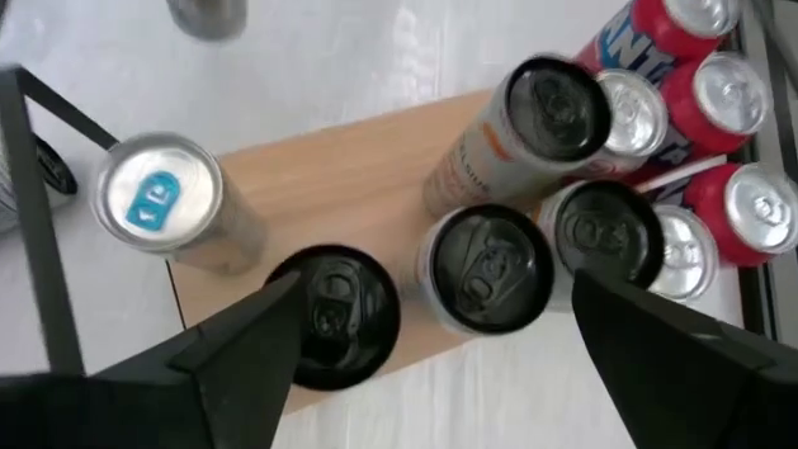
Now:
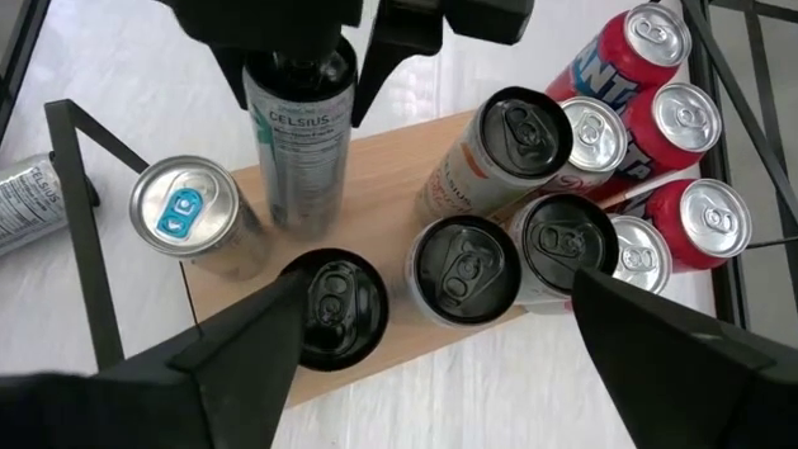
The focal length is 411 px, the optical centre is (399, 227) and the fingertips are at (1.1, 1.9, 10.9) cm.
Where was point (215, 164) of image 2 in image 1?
[194, 143]
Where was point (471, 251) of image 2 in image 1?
[495, 247]
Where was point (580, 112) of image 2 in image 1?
[614, 87]
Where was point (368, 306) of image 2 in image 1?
[376, 311]
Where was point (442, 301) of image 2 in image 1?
[462, 305]
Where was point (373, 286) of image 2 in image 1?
[381, 287]
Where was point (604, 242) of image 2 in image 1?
[647, 236]
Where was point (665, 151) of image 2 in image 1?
[707, 133]
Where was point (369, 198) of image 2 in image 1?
[372, 186]
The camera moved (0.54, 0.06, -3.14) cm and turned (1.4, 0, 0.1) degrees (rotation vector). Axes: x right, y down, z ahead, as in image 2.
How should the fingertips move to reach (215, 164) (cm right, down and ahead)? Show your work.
Same point in image 1: (194, 143)
Lens distortion: small
With the camera's turn undone = (194, 143) rotated by (-1.4, 0, -0.1) degrees = (195, 154)
Disparity in x = 195 − 215 = -20 px
Pixels from centre = 195 − 399 = -204 px
Depth = (focal length × move right − pixels from centre × move ahead) / disparity = (411 × 0.54 − (-204) × (-3.14)) / (-20) = (221.94 − 640.56) / (-20) = -418.62 / (-20) = 20.9 cm
Right of the camera = (x − centre x) × depth / focal length = (215 − 399) × 20.9 / 411 = -9.4 cm
Down from the camera = (y − centre y) × depth / focal length = (164 − 227) × 20.9 / 411 = -3.2 cm
From the fingertips = (right, down, depth) − fingertips = (-9.4, -3.2, 20.9) − (1.1, 1.9, 10.9) = (-10.5, -5.1, 10.0) cm
Would the fingertips close on that exact spot? no
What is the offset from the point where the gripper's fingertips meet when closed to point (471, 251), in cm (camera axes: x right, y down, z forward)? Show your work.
Same point in image 1: (495, 247)
Lens distortion: small
With the camera's turn undone = (495, 247) rotated by (-1.4, 0, -0.1) degrees = (495, 257)
Disparity in x = 495 − 471 = 24 px
Pixels from centre = 495 − 399 = 96 px
Depth = (focal length × move right − pixels from centre × move ahead) / disparity = (411 × 0.54 − 96 × (-3.14)) / 24 = (221.94 − (-301.44)) / 24 = 523.38 / 24 = 21.8 cm
Right of the camera = (x − centre x) × depth / focal length = (471 − 399) × 21.8 / 411 = 3.8 cm
Down from the camera = (y − centre y) × depth / focal length = (251 − 227) × 21.8 / 411 = 1.3 cm
From the fingertips = (right, down, depth) − fingertips = (3.8, 1.3, 21.8) − (1.1, 1.9, 10.9) = (2.7, -0.6, 10.9) cm
Would the fingertips close on that exact spot? no
